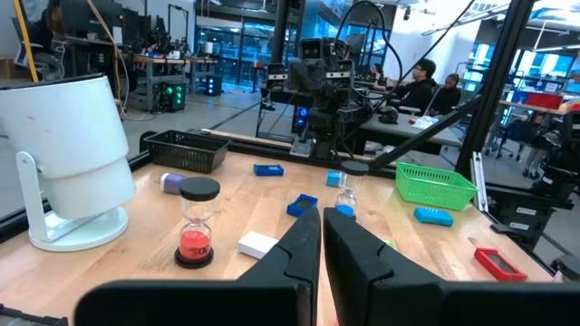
If the image were flipped top to bottom before planning, on which side, right or left, would the red-sand hourglass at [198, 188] appear? -> left
To tap the white block at [256, 244] on the edge nearest to the gripper, which edge should the gripper aim for, right or left as seen by the camera? -> right
Say someone nudges the red-sand hourglass straight away from the middle of the picture. Would it slide right or left? -> left
